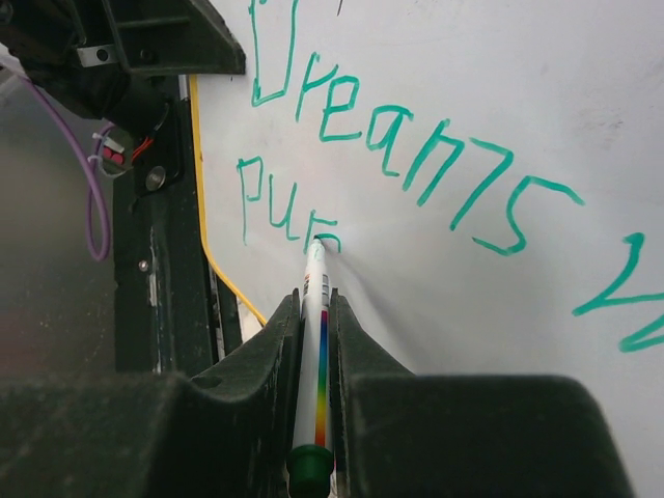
Prompt: How far away does the marker at pixel (314, 342) sit from the point where this was shot (inches)? Return JSON.
Response: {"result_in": 4.6}

Prompt: In this picture, how far from the camera is the spot at (227, 116) (inches)? Return JSON.
Response: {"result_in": 8.6}

Prompt: camera to the spot at (161, 257) distance pls
Measure in inches. Return JSON.
Response: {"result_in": 17.0}

Prompt: How far into the scene is the spot at (1, 180), counting from the camera (inches)? Return JSON.
Response: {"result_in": 24.9}

Prompt: Would you say the spot at (188, 266) is behind the spot at (485, 282), depth-wise, from the camera's view? Return JSON.
Response: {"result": true}

Prompt: What's the range from the camera to the spot at (433, 110) (inches)? Return JSON.
Response: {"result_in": 5.2}

Prompt: I'd like the distance from the camera to the spot at (37, 75). Measure in inches. Return JSON.
Response: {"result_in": 14.7}

Prompt: How distant is the spot at (227, 116) from the marker at pixel (314, 342) (inches)? Return JSON.
Response: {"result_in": 5.9}

